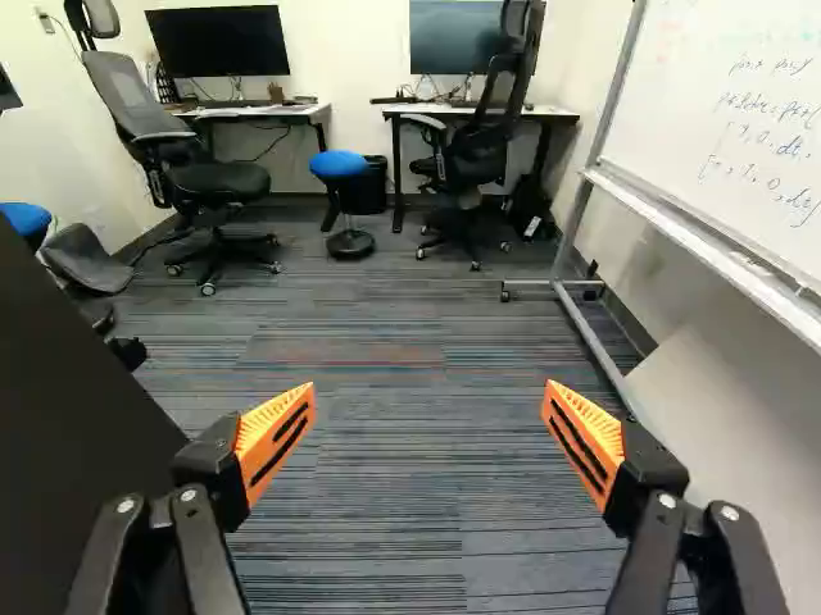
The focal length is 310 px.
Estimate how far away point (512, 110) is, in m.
1.471
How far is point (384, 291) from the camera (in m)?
1.724
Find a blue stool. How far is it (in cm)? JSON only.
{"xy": [340, 169], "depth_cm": 160.0}
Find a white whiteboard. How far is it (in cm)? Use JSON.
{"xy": [716, 121], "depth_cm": 71.8}
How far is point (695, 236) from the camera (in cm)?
76.2
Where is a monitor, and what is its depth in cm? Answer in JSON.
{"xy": [226, 41], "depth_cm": 184.4}
